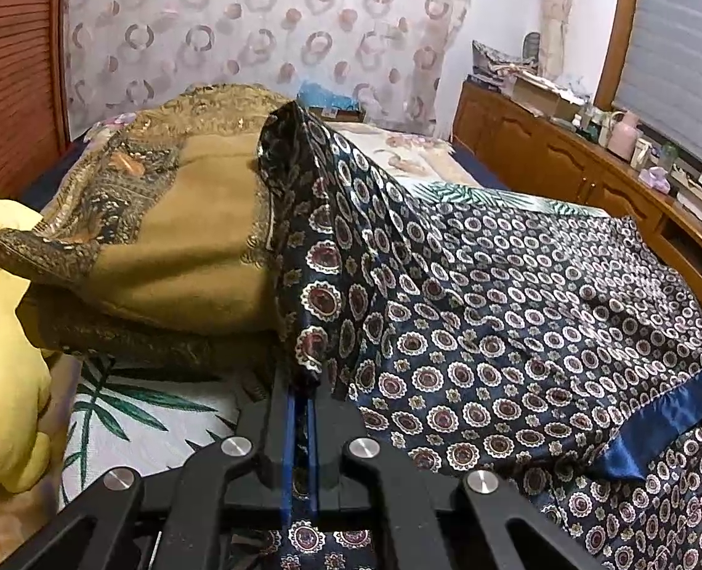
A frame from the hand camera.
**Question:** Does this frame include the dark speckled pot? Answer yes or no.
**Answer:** no

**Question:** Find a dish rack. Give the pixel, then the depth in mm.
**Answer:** I don't see any dish rack in this image.

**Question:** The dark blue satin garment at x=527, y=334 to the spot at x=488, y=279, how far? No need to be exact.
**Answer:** About 60mm.

